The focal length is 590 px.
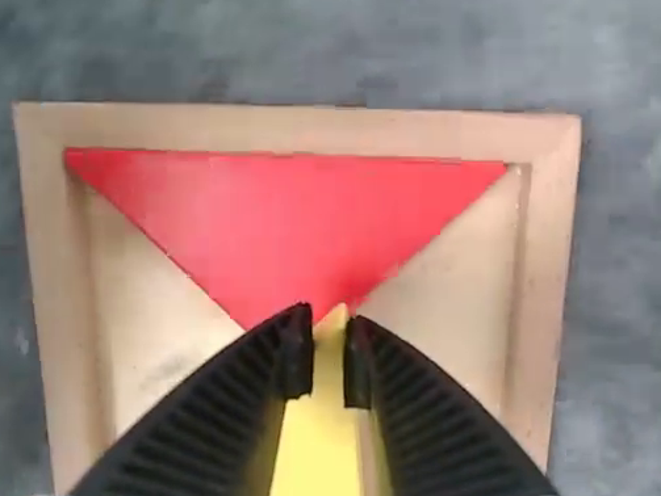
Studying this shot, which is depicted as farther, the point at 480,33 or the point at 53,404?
the point at 53,404

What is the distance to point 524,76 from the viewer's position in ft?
0.42

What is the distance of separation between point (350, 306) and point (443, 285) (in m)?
0.02

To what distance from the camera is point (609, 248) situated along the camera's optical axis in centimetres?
13.6

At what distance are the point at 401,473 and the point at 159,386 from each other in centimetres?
8.7

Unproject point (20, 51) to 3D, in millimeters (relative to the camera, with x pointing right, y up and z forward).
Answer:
(-69, 44, 137)

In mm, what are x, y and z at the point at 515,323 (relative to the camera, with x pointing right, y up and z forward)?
(45, -19, 143)

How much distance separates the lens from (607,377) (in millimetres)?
144

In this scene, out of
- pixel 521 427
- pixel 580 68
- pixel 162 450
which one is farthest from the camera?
pixel 521 427

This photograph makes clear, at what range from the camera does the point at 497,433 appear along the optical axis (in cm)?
9.2

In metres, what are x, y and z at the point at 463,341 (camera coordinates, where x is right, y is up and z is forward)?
(0.033, -0.023, 0.146)

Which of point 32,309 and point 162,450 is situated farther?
point 32,309

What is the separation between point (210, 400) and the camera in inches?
3.89

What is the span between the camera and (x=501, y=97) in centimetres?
13.0

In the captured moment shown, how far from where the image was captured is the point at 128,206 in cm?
14.1

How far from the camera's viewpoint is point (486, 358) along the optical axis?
0.483 ft

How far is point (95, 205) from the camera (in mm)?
145

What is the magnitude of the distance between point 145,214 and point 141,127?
2.0 cm

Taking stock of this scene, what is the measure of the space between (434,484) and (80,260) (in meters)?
0.10

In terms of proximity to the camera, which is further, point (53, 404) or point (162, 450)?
point (53, 404)

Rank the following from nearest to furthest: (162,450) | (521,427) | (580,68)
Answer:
(162,450), (580,68), (521,427)

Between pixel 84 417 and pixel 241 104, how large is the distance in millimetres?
88

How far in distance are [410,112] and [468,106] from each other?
0.01m
